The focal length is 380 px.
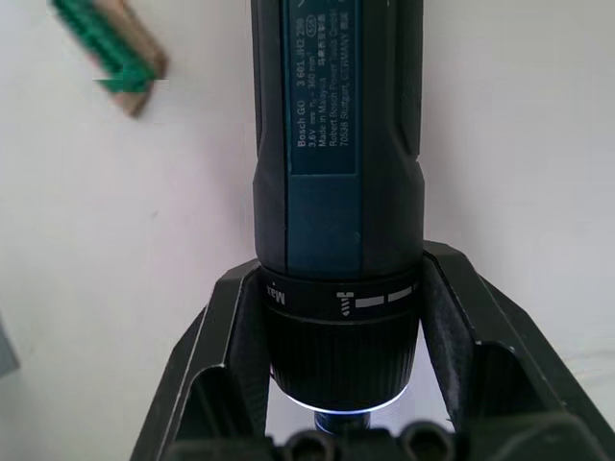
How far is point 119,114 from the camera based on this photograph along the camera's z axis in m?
0.168

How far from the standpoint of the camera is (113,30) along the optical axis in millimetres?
148

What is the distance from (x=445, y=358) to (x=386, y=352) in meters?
0.012

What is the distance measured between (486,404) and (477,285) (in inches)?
0.80

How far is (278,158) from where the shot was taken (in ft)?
0.236

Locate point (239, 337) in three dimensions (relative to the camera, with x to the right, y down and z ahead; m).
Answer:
(-0.012, 0.019, 0.067)

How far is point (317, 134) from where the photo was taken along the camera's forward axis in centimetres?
6.8

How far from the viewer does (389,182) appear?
70 mm

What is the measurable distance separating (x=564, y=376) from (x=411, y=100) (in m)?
0.052

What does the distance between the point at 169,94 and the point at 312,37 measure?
0.364ft

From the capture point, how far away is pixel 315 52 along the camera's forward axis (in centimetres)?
6.5

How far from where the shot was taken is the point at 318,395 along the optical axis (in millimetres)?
84

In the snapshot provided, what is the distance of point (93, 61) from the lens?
0.164m

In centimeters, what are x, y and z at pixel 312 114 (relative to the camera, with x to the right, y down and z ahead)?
(0.1, -2.1, 6.8)

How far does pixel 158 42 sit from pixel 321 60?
117 millimetres

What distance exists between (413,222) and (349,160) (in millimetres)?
19

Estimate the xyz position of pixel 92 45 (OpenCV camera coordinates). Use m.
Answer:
(-0.088, -0.075, 0.151)

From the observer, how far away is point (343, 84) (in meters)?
0.065
